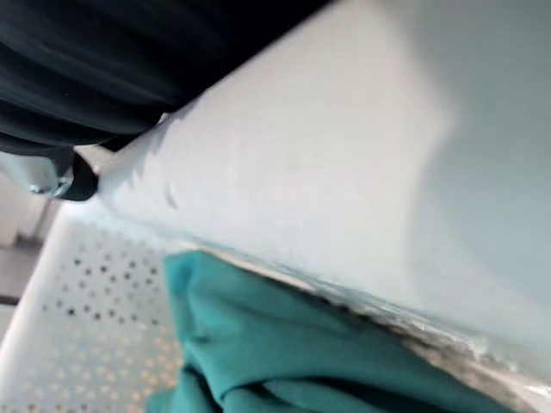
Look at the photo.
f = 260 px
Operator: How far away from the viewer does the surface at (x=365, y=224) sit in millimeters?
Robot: 37 millimeters
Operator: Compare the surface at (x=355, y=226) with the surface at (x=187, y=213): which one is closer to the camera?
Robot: the surface at (x=355, y=226)
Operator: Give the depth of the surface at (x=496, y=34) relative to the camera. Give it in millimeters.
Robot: 25 millimeters
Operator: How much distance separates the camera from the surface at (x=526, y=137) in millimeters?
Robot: 24 millimeters
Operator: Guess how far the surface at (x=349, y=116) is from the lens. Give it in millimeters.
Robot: 36 millimeters
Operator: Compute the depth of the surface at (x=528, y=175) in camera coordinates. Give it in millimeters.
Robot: 25 millimeters
